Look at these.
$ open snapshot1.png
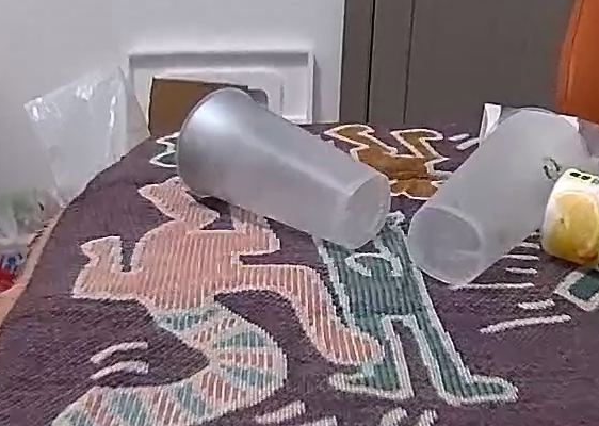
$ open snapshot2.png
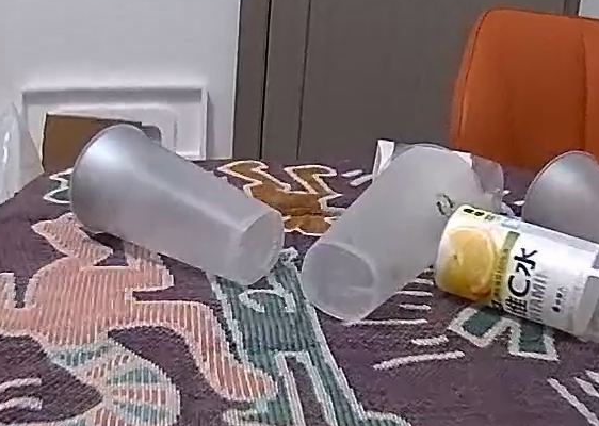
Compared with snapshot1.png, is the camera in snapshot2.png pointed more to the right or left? right
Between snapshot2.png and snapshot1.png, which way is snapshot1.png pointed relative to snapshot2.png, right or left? left
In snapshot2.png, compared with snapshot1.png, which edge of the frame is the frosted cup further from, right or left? right
